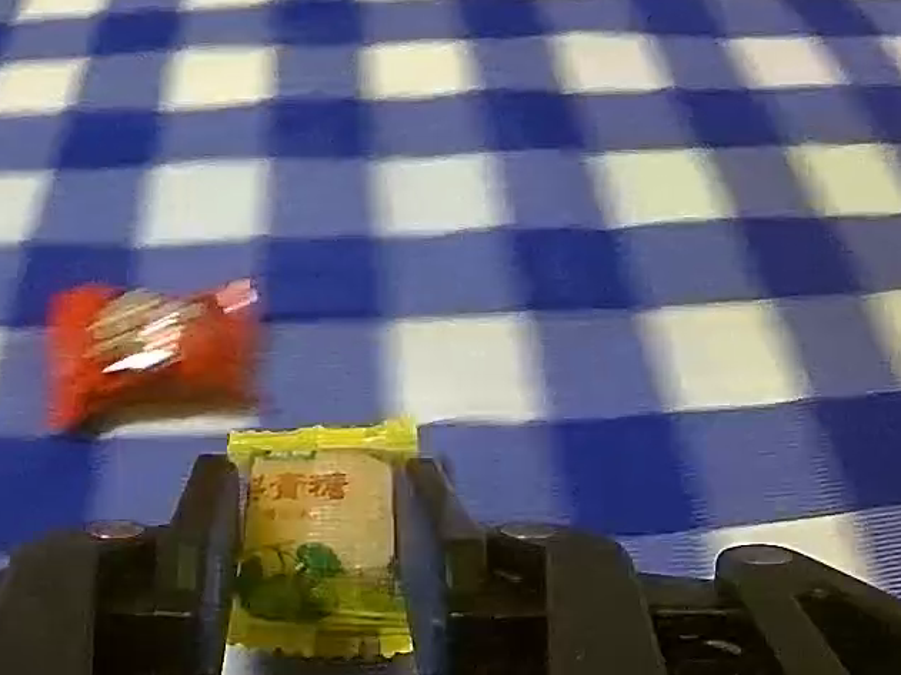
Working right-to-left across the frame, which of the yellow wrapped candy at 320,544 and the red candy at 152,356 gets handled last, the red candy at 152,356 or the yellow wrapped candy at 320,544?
The red candy.
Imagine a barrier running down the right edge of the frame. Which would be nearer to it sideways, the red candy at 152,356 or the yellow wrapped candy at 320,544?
The yellow wrapped candy.
